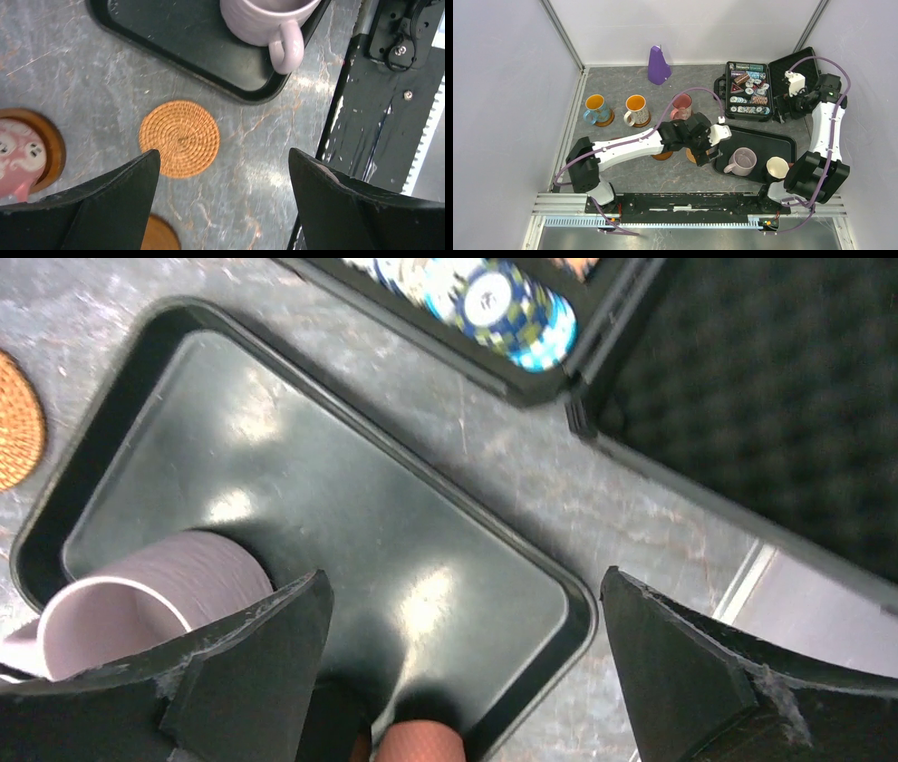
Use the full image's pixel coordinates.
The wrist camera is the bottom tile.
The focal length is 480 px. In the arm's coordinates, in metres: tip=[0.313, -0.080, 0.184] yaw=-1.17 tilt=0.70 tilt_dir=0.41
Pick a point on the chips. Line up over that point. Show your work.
Chips: pixel (499, 301)
Going straight down, the gripper lands at: (469, 508)
Error right in the picture ≈ 0.015 m
Error up in the picture ≈ 0.111 m
Picture right, in the arm's axes = (cos(yaw), sin(yaw)) = (cos(-1.17), sin(-1.17)) = (0.390, -0.921)
Picture up, in the arm's axes = (-sin(yaw), cos(yaw)) = (0.921, 0.390)
Move = error right × picture right + error up × picture up = 0.015 × (0.390, -0.921) + 0.111 × (0.921, 0.390) = (0.108, 0.029) m
Target = tip + move = (0.313, -0.080) + (0.108, 0.029) = (0.421, -0.051) m
Distance to move = √(0.108² + 0.029²) = 0.112 m
Lined up to begin with (within 0.02 m)? 0.112 ≥ 0.02, so no
